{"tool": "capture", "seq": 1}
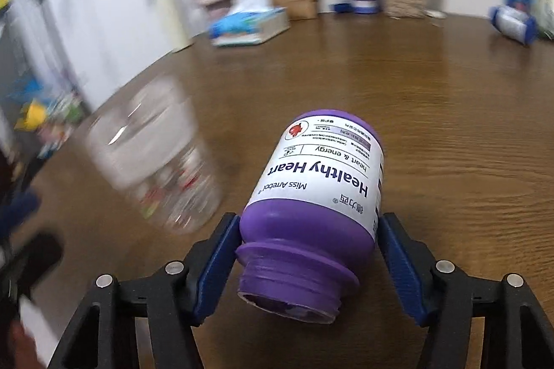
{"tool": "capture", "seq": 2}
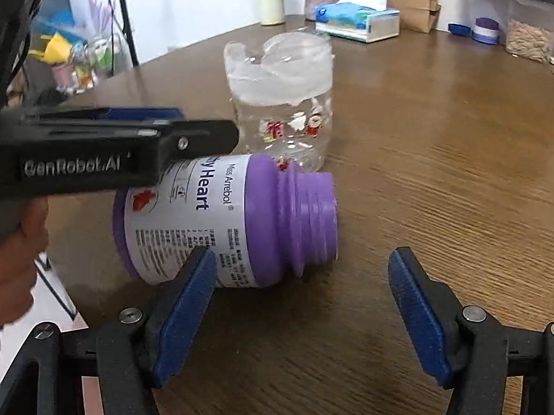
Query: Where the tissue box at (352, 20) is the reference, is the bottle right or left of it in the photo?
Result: Left
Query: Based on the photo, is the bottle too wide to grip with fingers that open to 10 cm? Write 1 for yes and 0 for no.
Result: 0
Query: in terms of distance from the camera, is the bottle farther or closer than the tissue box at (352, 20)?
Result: Closer
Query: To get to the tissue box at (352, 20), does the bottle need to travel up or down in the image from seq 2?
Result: Up
